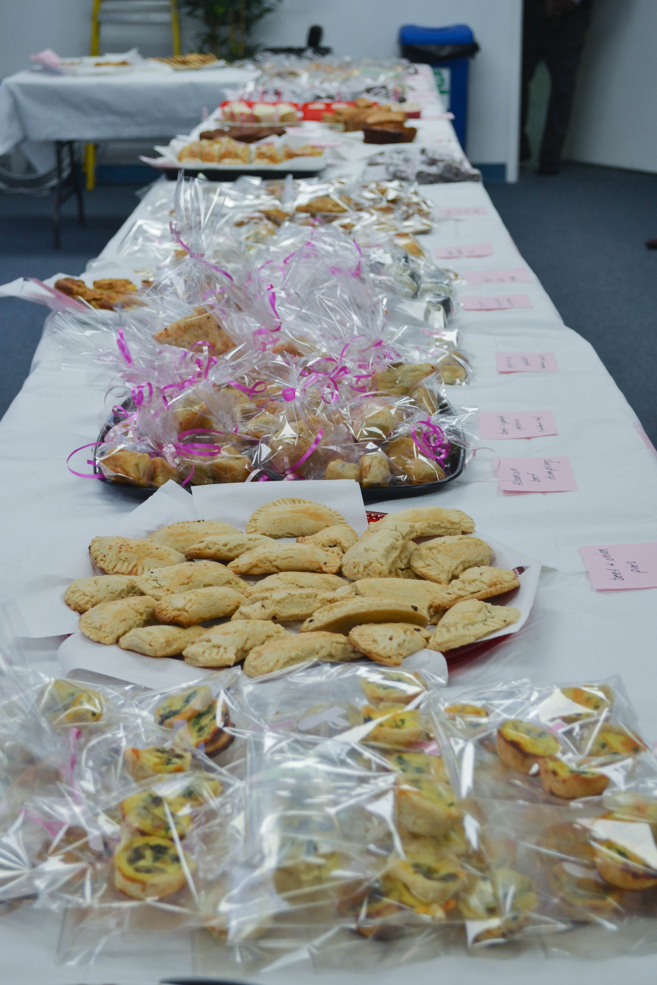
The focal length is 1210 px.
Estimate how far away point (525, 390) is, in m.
1.630
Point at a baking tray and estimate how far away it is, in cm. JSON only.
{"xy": [368, 494], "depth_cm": 132.6}
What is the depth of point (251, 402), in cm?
142.6
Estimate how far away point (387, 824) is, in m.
0.847
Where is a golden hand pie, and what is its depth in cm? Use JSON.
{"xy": [99, 591], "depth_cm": 110.5}
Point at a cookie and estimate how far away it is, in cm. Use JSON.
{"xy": [363, 615], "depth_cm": 103.6}
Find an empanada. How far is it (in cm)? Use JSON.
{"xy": [131, 555], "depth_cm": 115.0}
